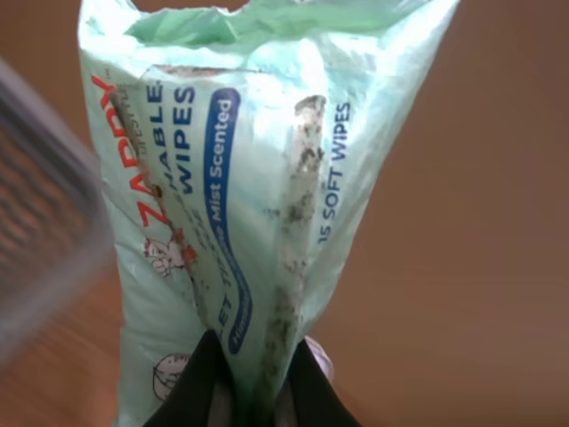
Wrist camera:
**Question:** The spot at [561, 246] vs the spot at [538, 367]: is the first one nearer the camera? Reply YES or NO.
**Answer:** YES

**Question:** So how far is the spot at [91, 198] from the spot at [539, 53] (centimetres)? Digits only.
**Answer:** 51.1

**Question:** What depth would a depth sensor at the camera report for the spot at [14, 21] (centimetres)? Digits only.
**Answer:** 54.4

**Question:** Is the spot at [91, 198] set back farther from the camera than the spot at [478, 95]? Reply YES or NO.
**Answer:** NO

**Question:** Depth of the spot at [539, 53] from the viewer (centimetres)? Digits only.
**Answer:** 46.6

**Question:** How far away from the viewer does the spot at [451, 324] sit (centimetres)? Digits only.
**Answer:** 69.8

